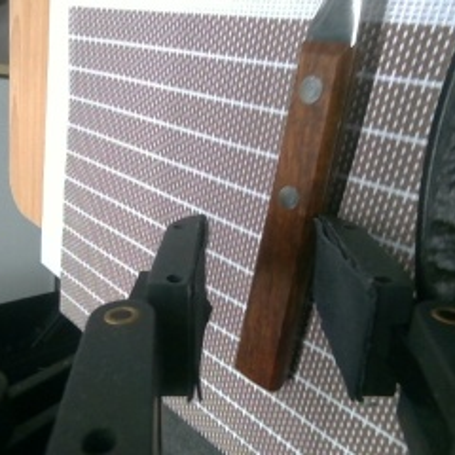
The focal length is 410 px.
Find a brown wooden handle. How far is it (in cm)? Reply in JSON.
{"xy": [273, 313], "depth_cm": 12.0}
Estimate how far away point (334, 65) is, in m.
0.095
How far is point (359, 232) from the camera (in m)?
0.096
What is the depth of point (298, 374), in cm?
12.8
